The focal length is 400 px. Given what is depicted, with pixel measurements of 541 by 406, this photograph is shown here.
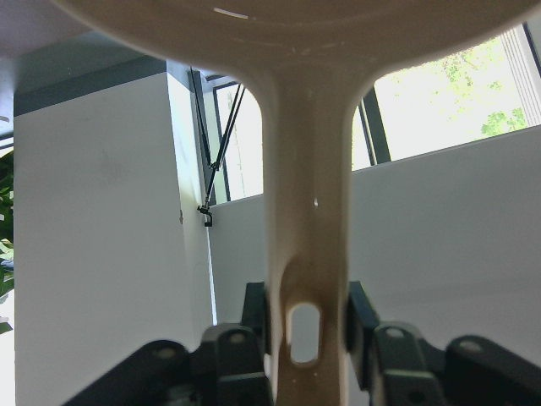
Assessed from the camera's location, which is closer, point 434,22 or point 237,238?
point 434,22

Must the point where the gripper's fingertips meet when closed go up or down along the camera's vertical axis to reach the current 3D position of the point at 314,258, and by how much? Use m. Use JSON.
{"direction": "up", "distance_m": 0.018}

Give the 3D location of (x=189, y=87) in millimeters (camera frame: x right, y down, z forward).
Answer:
(-437, -571, 1972)

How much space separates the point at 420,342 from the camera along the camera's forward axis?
0.11 metres

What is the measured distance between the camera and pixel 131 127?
71.12 inches

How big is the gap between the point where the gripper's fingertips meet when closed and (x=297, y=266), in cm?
2.4

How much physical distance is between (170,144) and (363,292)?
5.598ft

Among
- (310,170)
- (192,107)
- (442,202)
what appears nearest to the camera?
(310,170)

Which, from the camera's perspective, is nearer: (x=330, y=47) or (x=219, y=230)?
(x=330, y=47)

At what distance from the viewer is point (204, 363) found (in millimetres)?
105

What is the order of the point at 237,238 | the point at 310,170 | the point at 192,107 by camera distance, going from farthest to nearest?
the point at 192,107
the point at 237,238
the point at 310,170

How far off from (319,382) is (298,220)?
6.2cm

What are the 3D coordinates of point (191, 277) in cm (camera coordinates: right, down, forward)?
(-36.6, 31.9, 168.1)

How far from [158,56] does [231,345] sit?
12.2 cm

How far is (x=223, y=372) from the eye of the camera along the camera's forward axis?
0.09 meters

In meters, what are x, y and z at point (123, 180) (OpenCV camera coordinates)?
(-0.694, -0.097, 1.786)

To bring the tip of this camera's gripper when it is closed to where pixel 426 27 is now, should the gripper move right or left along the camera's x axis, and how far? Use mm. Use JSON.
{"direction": "right", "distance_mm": 44}

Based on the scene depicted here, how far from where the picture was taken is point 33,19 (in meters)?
0.51

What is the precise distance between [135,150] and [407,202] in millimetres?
1206

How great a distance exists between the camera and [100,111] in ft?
6.10

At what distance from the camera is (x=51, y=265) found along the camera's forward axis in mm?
1837

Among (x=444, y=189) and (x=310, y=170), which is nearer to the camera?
(x=310, y=170)

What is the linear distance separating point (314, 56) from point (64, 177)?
200.9 centimetres

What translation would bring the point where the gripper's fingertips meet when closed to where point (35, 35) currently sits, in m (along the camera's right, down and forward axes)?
(-0.344, -0.267, 0.382)

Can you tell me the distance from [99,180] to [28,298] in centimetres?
65.6

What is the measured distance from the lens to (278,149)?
0.14 metres

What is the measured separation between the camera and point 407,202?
1.61m
